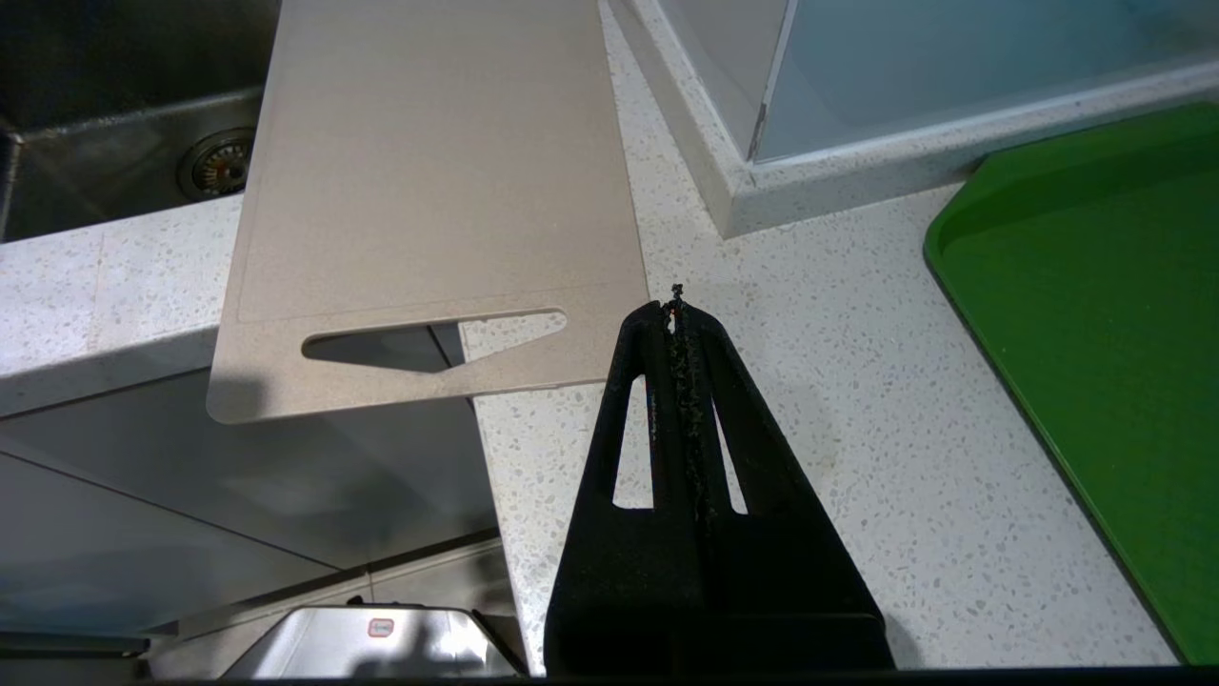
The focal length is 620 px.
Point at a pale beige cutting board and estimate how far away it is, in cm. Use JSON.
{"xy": [438, 211], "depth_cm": 37.9}
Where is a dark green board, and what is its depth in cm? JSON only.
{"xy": [1072, 246], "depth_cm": 37.2}
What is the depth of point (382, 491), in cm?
69.2
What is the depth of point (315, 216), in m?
0.38
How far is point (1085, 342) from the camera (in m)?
0.34
